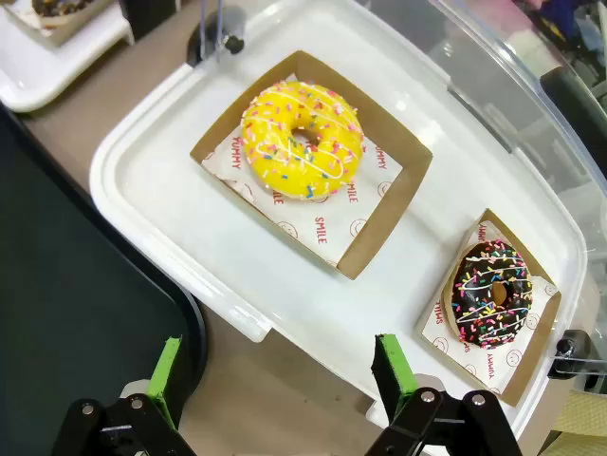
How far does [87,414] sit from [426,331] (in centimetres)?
25.2

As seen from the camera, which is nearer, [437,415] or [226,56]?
[437,415]

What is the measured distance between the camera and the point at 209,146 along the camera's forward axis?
0.780ft

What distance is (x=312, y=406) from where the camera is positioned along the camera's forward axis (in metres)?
0.25

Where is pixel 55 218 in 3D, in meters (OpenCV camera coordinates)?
(-0.197, -0.013, 0.222)

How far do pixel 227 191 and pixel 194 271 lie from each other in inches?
2.61

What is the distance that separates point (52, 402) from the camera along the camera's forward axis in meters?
0.20

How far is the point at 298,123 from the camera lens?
24.2 cm

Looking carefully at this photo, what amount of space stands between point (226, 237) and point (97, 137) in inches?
5.54

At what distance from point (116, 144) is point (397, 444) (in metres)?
0.25

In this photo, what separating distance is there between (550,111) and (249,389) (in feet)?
0.83

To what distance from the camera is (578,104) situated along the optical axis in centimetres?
9.1

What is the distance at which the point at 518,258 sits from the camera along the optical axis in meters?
0.26

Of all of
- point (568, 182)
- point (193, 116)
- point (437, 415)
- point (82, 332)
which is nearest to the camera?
point (437, 415)

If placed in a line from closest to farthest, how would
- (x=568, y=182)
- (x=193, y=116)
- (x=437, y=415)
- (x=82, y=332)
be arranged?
(x=437, y=415), (x=82, y=332), (x=193, y=116), (x=568, y=182)

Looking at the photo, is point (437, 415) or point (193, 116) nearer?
point (437, 415)

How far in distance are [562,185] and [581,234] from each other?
7.6 centimetres

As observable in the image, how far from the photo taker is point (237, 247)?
0.814 ft

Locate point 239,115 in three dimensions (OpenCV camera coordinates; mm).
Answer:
(-49, -91, 248)

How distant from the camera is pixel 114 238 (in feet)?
0.75

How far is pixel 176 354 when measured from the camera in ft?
0.39

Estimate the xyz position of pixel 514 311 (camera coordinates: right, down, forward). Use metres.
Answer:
(0.180, 0.065, 0.251)

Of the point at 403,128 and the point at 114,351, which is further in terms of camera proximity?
the point at 403,128
